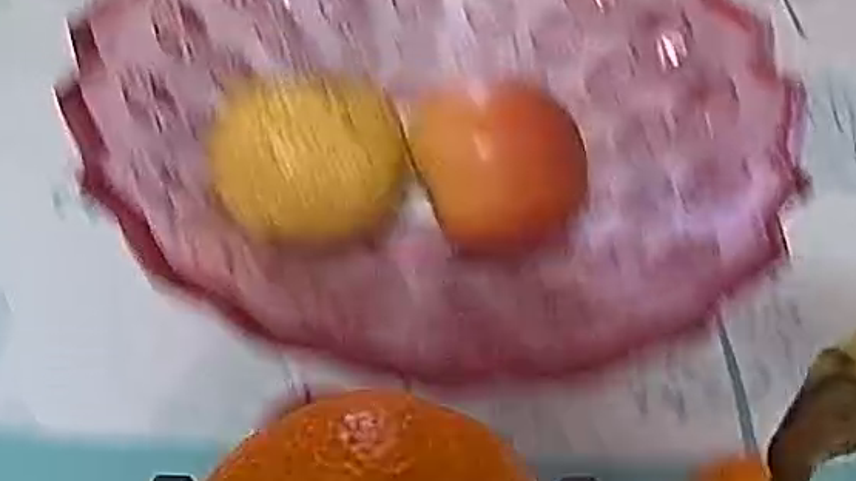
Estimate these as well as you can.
Q1. To get the lemon to the pink bowl at (614,23), which way does it have to go in the frame: down or up?
A1. up

Q2. For grasp planning: is the width of the apple less than 10cm?
A2. Yes.

Q3. Is the width of the lemon larger than 9.4cm?
A3. No.

Q4. Keeping the lemon where it is, which way must the pink bowl at (614,23) be moved to reach it, right or left?
A4. left

Q5. To end up at the apple, should the lemon be nudged left or right?
A5. right

Q6. Hey, in this wrist-cam shot, is the pink bowl at (614,23) down or up from the apple?
A6. up

